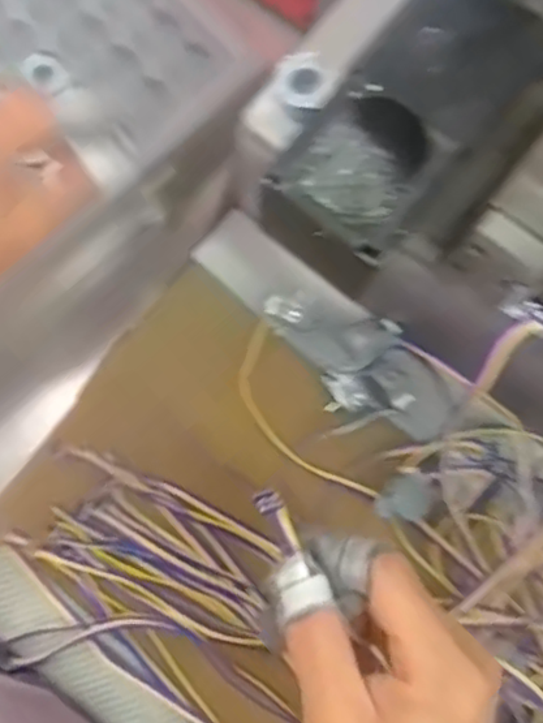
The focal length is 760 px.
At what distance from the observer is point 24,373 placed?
1.715 feet

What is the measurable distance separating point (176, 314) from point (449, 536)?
191mm

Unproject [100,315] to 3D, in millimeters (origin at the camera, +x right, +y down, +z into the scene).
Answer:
(-124, -33, 543)

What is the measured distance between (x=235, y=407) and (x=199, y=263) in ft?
0.271

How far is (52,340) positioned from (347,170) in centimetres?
28.0

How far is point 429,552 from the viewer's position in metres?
0.427

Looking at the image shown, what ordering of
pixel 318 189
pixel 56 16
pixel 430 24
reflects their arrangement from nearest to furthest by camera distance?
pixel 430 24
pixel 318 189
pixel 56 16

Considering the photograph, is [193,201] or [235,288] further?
[193,201]

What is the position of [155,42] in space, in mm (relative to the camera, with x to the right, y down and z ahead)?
(-75, -205, 476)

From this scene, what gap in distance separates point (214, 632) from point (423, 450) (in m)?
0.149

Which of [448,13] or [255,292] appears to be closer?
[448,13]

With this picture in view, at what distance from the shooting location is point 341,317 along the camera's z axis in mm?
422

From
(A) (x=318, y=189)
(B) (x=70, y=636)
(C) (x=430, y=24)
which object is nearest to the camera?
(C) (x=430, y=24)

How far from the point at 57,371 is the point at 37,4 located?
254 millimetres

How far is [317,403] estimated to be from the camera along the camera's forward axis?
0.428 metres

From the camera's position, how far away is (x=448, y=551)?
0.418 metres

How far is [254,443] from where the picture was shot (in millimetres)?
426

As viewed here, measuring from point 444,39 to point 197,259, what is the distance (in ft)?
0.617

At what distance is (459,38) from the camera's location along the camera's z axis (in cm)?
28.1

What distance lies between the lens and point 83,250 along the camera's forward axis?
47.4 cm

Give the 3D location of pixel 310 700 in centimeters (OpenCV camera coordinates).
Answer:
(1.2, 11.0, 25.2)

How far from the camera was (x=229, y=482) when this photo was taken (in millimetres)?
424
